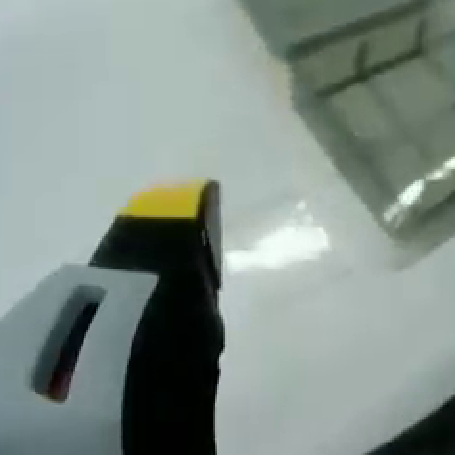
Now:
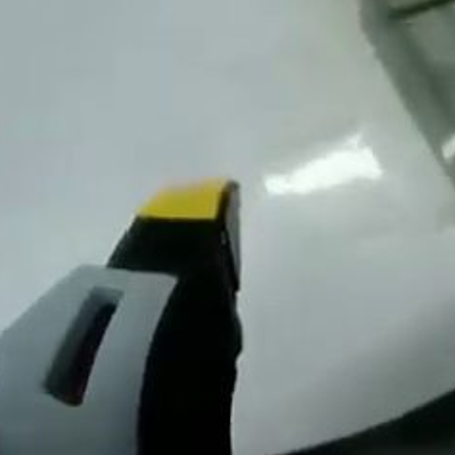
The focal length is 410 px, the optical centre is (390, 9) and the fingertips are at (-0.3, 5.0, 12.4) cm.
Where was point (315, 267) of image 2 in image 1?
[272, 325]
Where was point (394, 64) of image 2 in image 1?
[324, 140]
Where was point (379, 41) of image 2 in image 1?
[309, 120]
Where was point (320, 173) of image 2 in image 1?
[262, 241]
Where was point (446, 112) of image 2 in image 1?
[376, 178]
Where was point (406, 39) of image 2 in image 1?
[333, 116]
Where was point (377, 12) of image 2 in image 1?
[306, 93]
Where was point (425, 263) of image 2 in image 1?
[372, 312]
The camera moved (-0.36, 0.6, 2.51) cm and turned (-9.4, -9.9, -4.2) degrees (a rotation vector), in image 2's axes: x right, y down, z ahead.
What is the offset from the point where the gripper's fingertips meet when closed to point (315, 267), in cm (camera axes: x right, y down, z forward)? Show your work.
Same point in image 1: (272, 325)
Lens distortion: too large to triangulate
Depth by eye: about 15.0 cm
Right of the camera: about -3.2 cm
Down from the camera: about 11.2 cm
From the fingertips = (right, down, depth) - fingertips = (-3.2, 11.2, 15.0) - (-0.3, 5.0, 12.4) = (-2.9, 6.2, 2.6) cm
Would the fingertips close on that exact spot? no
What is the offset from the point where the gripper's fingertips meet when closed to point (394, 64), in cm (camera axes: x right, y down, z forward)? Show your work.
Same point in image 1: (324, 140)
Lens distortion: small
With the camera's turn undone = (324, 140) rotated by (9.4, 9.9, 4.2) degrees = (390, 65)
Parallax in x = 390 - 394 = -4 px, too small to triangulate
Depth by eye: about 19.6 cm
Right of the camera = (x - centre x) * depth / focal length = (394 - 390) * 19.6 / 410 = 0.2 cm
Down from the camera = (y - centre y) * depth / focal length = (64 - 9) * 19.6 / 410 = 2.6 cm
From the fingertips = (right, down, depth) - fingertips = (0.2, 2.6, 19.6) - (-0.3, 5.0, 12.4) = (0.5, -2.4, 7.2) cm
Would the fingertips close on that exact spot? no
